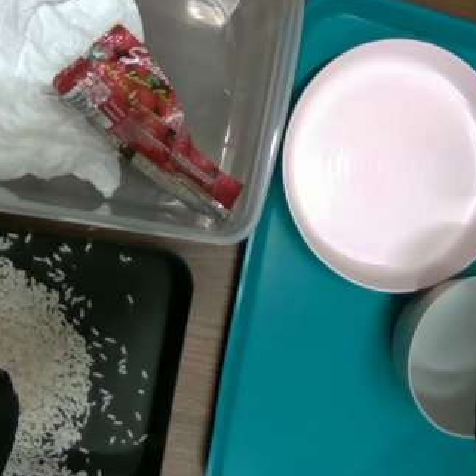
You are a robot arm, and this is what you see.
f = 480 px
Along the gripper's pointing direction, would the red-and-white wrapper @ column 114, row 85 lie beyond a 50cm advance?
nope

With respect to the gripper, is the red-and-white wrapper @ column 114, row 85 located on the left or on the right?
The red-and-white wrapper @ column 114, row 85? left.

